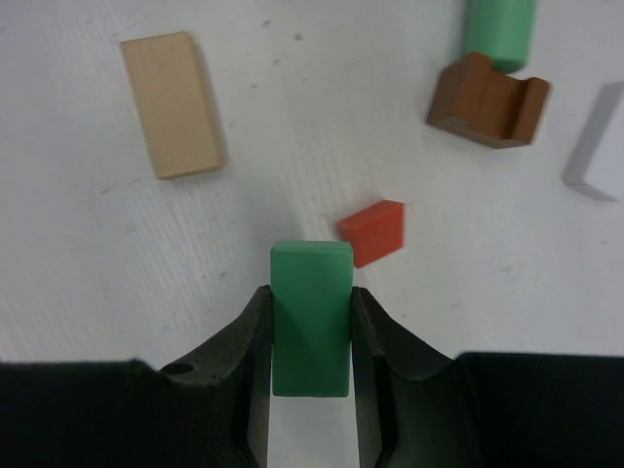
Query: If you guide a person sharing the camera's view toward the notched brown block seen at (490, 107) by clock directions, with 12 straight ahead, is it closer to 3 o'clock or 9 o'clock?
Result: 3 o'clock
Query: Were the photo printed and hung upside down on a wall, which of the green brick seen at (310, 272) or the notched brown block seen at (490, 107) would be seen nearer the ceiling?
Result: the green brick
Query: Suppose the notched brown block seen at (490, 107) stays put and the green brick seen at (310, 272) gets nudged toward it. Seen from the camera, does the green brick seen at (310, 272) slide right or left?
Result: right
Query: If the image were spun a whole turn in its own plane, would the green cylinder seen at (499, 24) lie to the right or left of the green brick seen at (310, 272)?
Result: right
